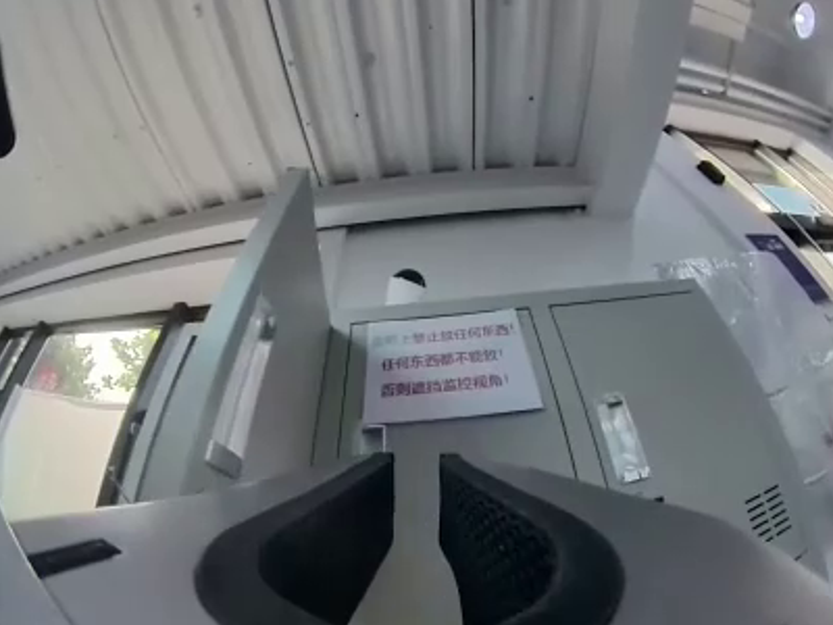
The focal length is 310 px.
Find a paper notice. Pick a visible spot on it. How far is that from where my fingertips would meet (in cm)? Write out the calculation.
Where the fingertips would meet: pixel (405, 447), depth ≈ 10.7 cm
Paper notice: pixel (450, 369), depth ≈ 38.9 cm
Ahead = object depth − fingertip depth = 38.9 − 10.7 = 28.2 cm
Right of the fingertips ≈ 4.0 cm
Down from the fingertips ≈ 3.6 cm
Straight-line distance = √(ahead² + right² + down²) = √(28.2² + 4.0² + 3.6²) = 28.7 cm
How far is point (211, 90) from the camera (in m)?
1.017
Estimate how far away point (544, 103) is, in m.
1.163
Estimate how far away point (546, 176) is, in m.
1.331
